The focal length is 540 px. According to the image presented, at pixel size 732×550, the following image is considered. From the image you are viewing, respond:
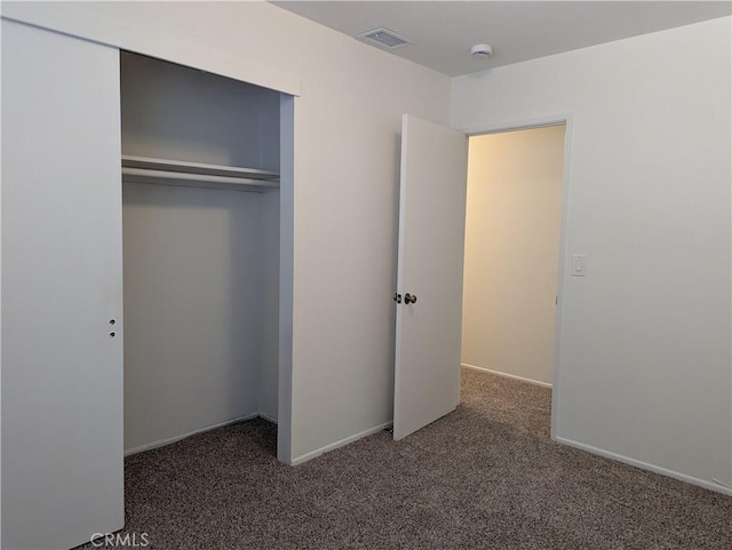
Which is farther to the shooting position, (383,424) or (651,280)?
(383,424)

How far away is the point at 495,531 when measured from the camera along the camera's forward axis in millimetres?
2391

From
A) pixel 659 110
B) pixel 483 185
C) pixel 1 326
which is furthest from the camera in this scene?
pixel 483 185

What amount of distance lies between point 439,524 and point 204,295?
1.90m

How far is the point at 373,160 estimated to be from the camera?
3.30 metres

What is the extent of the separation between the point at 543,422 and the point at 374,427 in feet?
3.88

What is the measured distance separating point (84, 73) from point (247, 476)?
2019 millimetres

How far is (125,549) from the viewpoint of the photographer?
2.18 m

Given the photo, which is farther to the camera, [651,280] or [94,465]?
[651,280]

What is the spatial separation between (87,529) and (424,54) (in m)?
3.04

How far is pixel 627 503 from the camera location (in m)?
2.66

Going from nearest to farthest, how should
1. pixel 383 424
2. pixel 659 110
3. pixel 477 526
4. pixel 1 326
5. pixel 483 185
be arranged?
pixel 1 326 → pixel 477 526 → pixel 659 110 → pixel 383 424 → pixel 483 185

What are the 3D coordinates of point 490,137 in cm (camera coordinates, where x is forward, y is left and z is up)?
(481, -110, 122)

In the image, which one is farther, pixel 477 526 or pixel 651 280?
pixel 651 280

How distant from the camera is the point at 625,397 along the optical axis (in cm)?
311

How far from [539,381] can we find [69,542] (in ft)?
11.8

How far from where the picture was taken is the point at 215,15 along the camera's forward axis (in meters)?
2.43

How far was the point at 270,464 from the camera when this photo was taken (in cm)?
296

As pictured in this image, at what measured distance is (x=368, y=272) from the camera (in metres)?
3.34

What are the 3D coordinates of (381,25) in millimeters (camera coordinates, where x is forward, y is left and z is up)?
(2877, -82, 1324)

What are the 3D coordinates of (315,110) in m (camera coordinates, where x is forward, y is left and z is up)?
(2.91, 0.27, 0.89)

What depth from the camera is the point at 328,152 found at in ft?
9.86

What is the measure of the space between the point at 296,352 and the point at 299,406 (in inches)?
12.0
